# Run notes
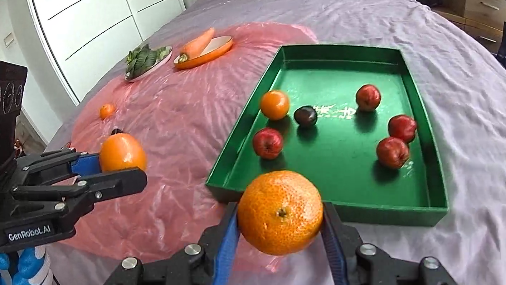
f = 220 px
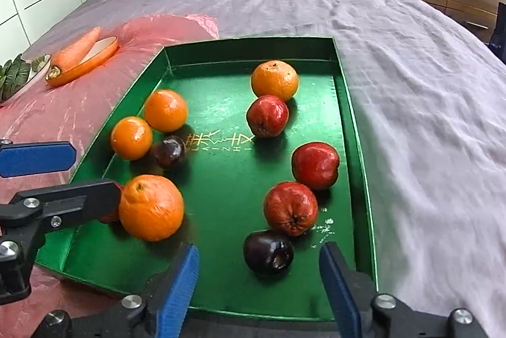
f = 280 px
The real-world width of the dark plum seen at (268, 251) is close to 2.7 cm.
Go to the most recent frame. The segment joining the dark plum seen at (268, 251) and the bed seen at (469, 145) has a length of 19.5 cm.
